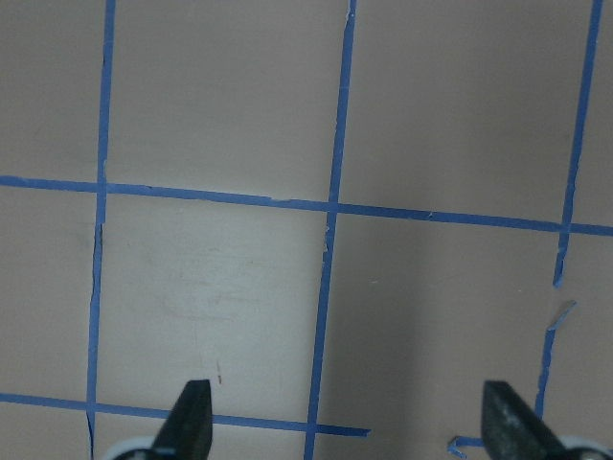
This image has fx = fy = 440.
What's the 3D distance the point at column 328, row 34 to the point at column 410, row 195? It comes to 182 mm.
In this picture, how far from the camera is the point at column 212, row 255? 470 mm.
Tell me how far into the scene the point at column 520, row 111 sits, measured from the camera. Maybe 450 mm.
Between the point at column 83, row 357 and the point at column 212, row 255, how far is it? Just about 182 mm.
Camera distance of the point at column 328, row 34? Maybe 448 mm.
